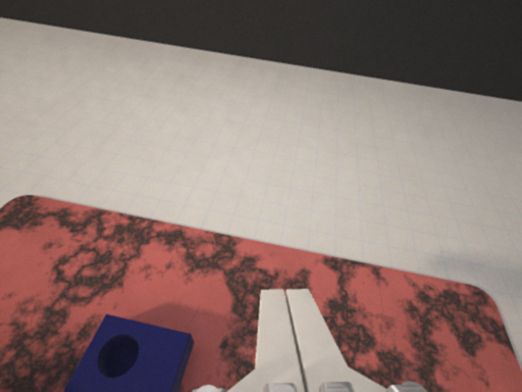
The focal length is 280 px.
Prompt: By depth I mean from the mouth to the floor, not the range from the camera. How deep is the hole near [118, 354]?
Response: Approx. 0.013m

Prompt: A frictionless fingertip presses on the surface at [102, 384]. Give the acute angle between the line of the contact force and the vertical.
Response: Approx. 0°

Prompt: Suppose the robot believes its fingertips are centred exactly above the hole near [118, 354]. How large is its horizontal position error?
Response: Approx. 0.075m

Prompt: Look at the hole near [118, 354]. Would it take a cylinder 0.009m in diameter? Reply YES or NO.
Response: YES

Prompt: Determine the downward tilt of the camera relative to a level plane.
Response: Approx. 49°

